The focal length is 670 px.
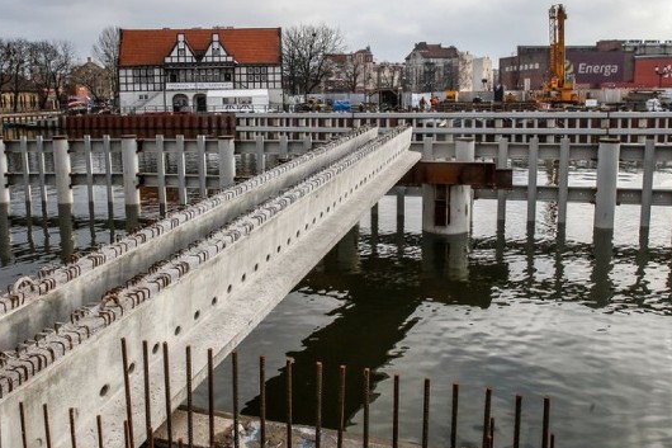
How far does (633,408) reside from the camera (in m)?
11.7

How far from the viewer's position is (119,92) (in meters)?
77.8

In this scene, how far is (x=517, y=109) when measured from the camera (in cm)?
6249

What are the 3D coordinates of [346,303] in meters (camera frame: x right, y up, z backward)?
(0.26, -2.01, -17.19)

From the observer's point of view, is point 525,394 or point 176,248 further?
point 525,394

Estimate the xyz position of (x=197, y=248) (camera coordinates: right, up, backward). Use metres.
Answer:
(-1.77, -0.30, -8.50)

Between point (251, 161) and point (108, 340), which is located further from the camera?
point (251, 161)

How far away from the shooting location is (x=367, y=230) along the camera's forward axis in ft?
81.1

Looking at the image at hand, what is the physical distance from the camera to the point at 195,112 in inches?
2668

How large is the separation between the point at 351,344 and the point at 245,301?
234 inches

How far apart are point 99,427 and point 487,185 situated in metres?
18.3

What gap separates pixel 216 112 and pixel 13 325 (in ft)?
192

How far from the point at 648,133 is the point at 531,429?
4018 cm

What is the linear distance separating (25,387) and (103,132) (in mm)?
62061

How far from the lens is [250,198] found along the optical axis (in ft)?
42.2

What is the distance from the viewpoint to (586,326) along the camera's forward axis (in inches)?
613

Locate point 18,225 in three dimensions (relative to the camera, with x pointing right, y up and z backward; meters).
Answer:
(-12.61, -0.04, -26.15)

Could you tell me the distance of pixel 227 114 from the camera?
57420 millimetres

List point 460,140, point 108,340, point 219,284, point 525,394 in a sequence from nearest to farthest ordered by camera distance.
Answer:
1. point 108,340
2. point 219,284
3. point 525,394
4. point 460,140

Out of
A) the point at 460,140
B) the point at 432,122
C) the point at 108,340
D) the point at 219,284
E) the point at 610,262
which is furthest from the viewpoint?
the point at 432,122

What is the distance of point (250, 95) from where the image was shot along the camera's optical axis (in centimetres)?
6894

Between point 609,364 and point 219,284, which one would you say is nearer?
point 219,284

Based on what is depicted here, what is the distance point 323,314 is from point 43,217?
15.4 m
